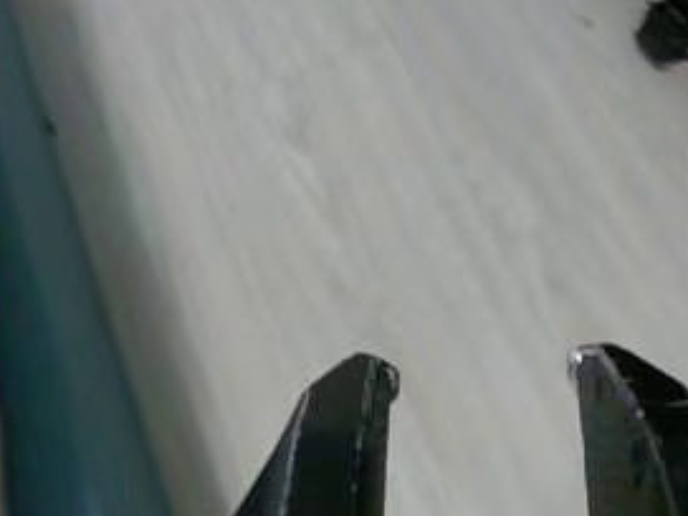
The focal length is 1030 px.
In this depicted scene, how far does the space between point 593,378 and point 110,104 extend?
855 mm

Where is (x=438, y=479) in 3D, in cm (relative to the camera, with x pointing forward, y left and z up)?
(72.0, -6.7, -15.6)

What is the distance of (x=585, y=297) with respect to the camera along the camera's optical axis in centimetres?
77.8

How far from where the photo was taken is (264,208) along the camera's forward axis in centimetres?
84.7

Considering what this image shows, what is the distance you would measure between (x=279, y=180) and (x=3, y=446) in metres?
0.374

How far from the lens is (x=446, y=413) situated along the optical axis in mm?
744

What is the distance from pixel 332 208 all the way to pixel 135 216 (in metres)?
0.163

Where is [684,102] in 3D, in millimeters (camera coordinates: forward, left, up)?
(857, -290, 133)

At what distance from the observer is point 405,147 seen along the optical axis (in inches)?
33.95

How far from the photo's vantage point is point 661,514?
0.257 ft

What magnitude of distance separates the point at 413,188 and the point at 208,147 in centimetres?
18.0

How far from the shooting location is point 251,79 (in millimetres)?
915

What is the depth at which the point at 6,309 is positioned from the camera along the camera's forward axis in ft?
1.950

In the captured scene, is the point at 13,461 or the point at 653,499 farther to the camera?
the point at 13,461

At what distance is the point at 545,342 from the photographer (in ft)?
2.506

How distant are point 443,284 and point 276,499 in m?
0.720

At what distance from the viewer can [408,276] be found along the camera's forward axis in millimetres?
803

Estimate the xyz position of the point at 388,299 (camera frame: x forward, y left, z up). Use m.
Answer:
(0.795, -0.035, -0.031)

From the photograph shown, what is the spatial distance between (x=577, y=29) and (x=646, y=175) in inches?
6.43
